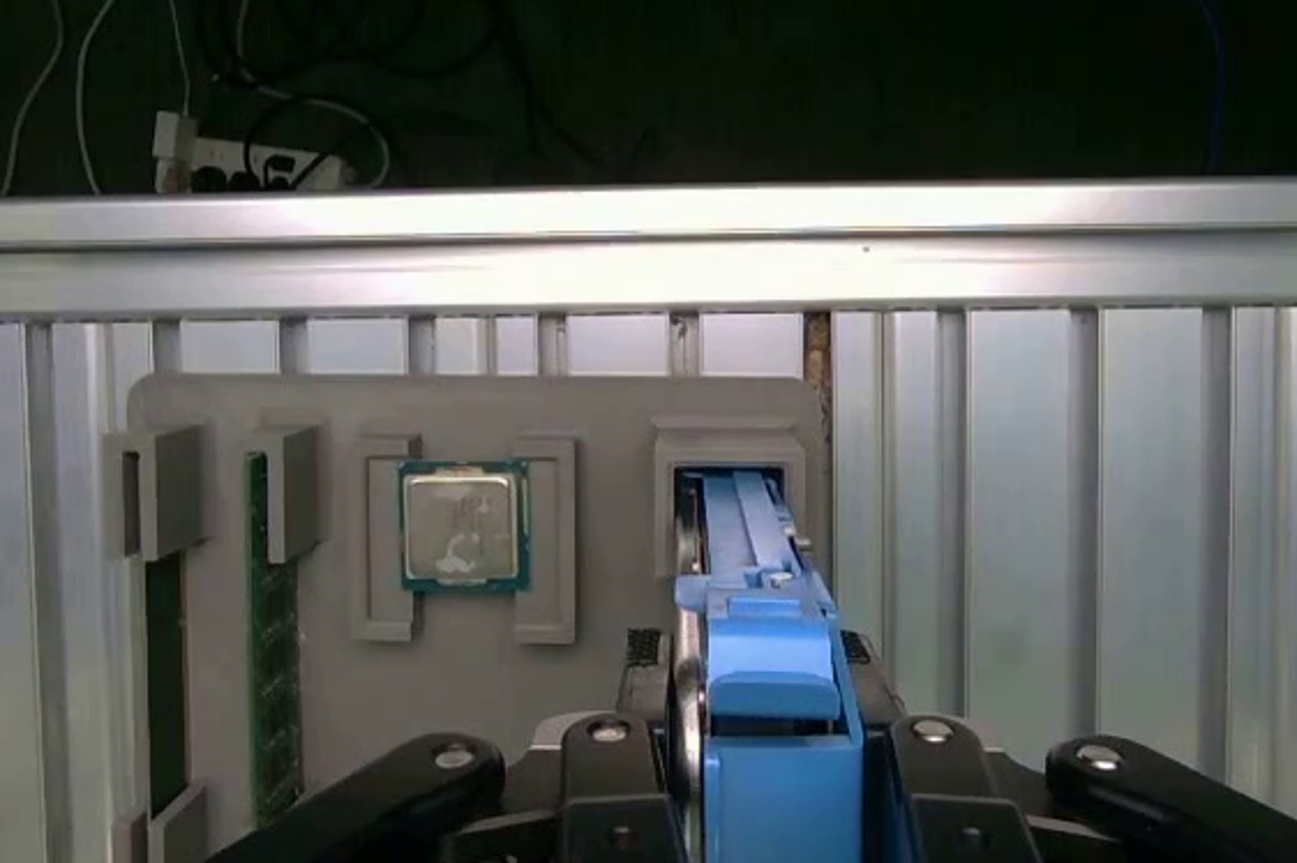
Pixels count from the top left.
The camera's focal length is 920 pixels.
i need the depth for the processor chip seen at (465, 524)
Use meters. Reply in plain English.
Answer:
The processor chip seen at (465, 524) is at a depth of 0.257 m.
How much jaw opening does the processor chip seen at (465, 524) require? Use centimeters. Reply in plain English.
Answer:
The width across the processor chip seen at (465, 524) works out to 3.7 cm.
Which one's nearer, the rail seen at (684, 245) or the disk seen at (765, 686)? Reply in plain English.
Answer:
Depth-wise, of the rail seen at (684, 245) and the disk seen at (765, 686), the nearer is the disk.
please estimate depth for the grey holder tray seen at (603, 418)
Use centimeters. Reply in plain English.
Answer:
The grey holder tray seen at (603, 418) has a depth from the camera of 26.8 cm.
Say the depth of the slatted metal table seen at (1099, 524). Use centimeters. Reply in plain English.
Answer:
From the lens, the slatted metal table seen at (1099, 524) is about 27.6 cm away.
